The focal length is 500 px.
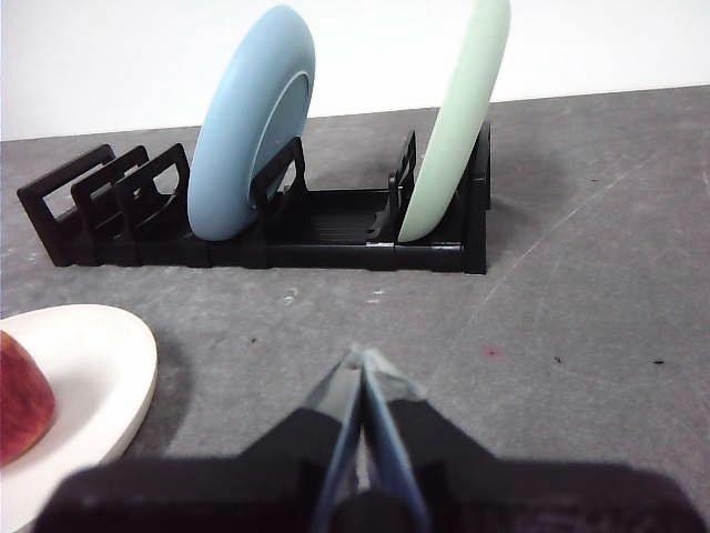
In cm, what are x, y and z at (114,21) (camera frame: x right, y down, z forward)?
(-38.5, -37.7, 77.7)

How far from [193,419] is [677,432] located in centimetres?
25.9

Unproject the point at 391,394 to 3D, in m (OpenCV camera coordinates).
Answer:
(0.006, 0.027, 0.102)

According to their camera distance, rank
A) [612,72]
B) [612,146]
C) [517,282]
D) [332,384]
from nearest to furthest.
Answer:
[332,384]
[517,282]
[612,146]
[612,72]

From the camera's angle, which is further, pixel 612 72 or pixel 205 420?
pixel 612 72

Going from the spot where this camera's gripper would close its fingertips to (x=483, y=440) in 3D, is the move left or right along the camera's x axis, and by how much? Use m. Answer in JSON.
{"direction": "right", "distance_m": 0.061}

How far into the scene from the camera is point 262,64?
0.332m

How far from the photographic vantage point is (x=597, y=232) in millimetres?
403

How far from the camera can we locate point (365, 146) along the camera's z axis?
0.658m

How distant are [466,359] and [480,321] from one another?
0.037m

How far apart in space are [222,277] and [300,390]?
0.160 meters

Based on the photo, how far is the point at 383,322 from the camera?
13.64 inches

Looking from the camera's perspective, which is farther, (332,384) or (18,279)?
(18,279)

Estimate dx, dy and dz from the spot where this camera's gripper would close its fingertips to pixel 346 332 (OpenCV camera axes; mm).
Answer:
(-12, 21, 209)

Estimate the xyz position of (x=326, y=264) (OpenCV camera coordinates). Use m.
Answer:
(-0.031, 0.000, 0.415)

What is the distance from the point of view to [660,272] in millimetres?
350

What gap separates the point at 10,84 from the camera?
2.870 ft

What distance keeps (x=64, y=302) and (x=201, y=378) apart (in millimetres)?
184

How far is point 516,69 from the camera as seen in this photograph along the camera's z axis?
27.83 inches

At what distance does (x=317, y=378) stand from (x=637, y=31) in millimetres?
636

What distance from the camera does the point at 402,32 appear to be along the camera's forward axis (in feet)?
2.327

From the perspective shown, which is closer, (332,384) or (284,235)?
(332,384)

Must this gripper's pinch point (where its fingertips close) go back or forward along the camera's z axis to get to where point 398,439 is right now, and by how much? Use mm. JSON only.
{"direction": "back", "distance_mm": 49}

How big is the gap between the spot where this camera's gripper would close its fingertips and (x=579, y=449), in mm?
165

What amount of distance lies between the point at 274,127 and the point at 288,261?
0.110m

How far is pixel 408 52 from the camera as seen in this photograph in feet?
2.371

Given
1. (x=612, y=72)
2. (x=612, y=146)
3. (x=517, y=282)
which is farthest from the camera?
(x=612, y=72)
